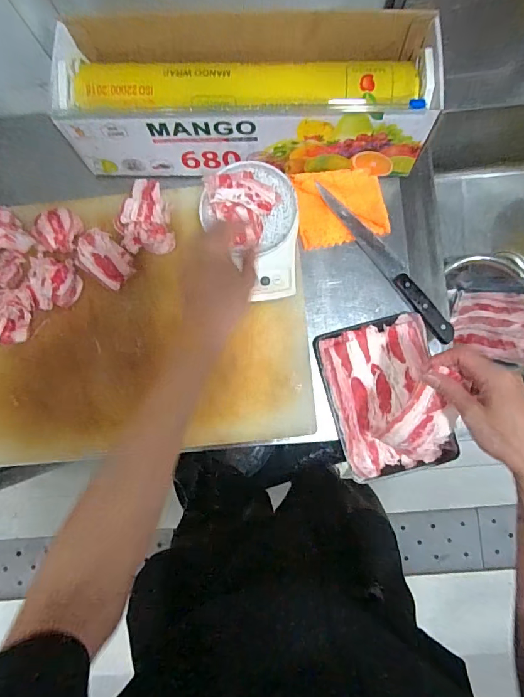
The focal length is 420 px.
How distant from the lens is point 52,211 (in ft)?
2.02

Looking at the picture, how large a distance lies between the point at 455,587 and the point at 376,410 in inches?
32.69

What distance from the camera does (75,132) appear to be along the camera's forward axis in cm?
55.9

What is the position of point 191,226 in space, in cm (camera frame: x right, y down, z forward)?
(-10.7, -18.5, 63.1)

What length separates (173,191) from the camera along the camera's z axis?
0.65 m

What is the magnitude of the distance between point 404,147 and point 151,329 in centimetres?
44.3

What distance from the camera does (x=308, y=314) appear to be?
2.136ft

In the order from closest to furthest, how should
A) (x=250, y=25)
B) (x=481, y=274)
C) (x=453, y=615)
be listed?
(x=250, y=25) < (x=481, y=274) < (x=453, y=615)

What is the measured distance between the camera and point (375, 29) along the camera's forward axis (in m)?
0.56

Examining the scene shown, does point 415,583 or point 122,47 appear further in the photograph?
point 415,583

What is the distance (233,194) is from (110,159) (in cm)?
20.3

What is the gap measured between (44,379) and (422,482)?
1176 millimetres

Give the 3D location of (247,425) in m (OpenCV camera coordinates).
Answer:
(-0.021, 0.113, 0.609)

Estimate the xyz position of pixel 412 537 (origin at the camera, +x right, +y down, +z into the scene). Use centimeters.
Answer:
(49.1, 61.8, 136.1)

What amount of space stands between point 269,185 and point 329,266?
15.1cm

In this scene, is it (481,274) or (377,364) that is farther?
(481,274)

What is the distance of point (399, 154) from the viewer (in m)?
0.59

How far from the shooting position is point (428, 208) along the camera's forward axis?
71.5cm

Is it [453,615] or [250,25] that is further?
[453,615]

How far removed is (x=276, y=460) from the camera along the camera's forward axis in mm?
858

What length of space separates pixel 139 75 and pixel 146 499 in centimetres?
53.8

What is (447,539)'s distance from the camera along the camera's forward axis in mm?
1335

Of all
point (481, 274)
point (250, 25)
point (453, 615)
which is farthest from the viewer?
point (453, 615)
